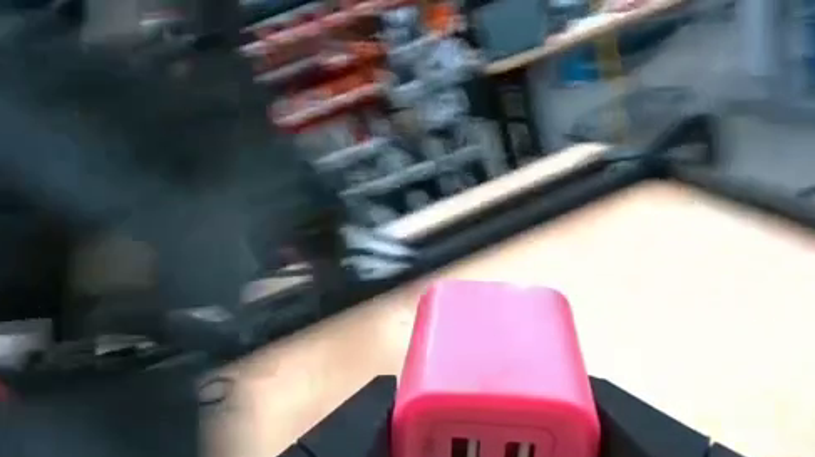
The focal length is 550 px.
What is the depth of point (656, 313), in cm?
39.8
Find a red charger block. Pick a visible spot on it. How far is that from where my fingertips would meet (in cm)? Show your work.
Where the fingertips would meet: pixel (481, 400), depth ≈ 10.9 cm
Red charger block: pixel (496, 434), depth ≈ 8.2 cm
Forward = object depth − fingertip depth = 8.2 − 10.9 = -2.7 cm
Right of the fingertips ≈ 0.0 cm
Down from the fingertips ≈ 0.1 cm
Distance = √(forward² + right² + down²) = √((-2.7)² + 0.0² + 0.1²) = 2.7 cm
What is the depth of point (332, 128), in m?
2.105
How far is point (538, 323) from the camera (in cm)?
10.0
